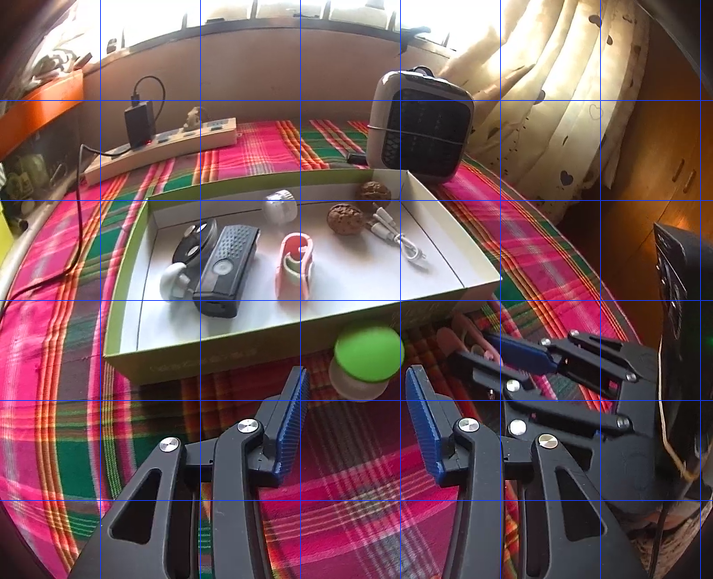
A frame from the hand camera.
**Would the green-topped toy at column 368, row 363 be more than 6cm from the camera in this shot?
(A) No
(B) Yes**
(B) Yes

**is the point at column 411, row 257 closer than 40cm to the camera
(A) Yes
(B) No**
(A) Yes

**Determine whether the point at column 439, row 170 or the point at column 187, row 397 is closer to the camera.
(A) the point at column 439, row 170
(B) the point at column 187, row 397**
(B) the point at column 187, row 397

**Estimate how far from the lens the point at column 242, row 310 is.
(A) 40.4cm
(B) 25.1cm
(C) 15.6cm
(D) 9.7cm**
(C) 15.6cm

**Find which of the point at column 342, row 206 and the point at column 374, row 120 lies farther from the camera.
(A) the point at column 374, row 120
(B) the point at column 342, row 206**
(A) the point at column 374, row 120

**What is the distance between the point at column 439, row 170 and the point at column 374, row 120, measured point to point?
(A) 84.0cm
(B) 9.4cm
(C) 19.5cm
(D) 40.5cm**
(B) 9.4cm

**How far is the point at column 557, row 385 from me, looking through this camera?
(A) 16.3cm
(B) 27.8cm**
(A) 16.3cm

